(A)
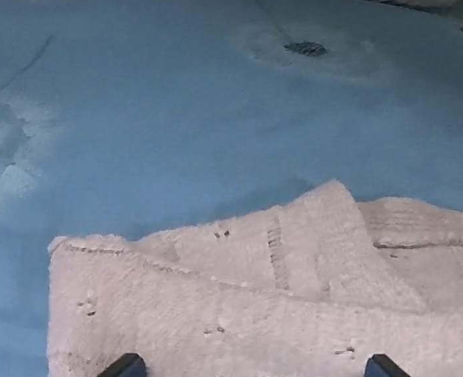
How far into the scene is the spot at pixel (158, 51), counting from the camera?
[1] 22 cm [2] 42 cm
2
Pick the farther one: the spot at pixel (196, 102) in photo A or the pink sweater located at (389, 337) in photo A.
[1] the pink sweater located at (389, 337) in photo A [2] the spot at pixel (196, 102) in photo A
2
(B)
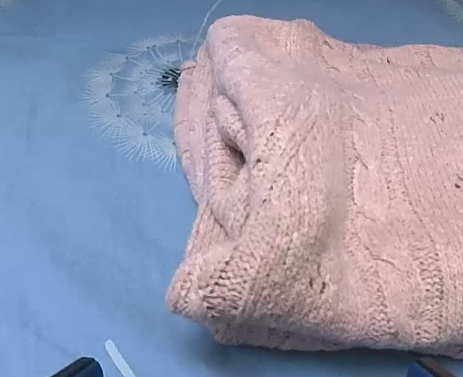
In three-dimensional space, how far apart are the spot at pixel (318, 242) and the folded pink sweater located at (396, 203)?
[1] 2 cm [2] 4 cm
2
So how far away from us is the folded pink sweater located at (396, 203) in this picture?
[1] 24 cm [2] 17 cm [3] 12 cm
2
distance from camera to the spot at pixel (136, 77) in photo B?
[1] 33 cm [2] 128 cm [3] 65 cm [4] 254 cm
1
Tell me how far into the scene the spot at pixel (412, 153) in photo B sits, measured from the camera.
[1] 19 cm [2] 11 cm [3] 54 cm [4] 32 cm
1
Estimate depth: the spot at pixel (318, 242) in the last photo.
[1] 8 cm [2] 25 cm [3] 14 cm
3
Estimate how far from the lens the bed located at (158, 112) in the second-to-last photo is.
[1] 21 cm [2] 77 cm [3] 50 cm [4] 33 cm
4
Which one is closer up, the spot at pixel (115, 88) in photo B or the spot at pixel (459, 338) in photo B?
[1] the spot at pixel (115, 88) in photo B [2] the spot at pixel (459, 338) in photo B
2
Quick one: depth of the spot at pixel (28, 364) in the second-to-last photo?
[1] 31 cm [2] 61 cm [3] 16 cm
3
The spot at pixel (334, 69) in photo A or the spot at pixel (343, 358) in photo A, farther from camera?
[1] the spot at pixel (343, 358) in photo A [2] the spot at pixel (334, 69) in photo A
2
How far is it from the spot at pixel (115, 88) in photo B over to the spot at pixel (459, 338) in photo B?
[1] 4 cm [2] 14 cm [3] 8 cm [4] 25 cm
4
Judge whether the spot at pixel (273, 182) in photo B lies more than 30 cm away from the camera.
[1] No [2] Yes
1
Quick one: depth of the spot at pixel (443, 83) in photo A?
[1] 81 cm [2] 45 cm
2
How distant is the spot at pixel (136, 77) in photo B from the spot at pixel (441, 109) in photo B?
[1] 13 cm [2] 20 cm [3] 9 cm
2
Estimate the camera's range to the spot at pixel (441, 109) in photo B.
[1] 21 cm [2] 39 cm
1
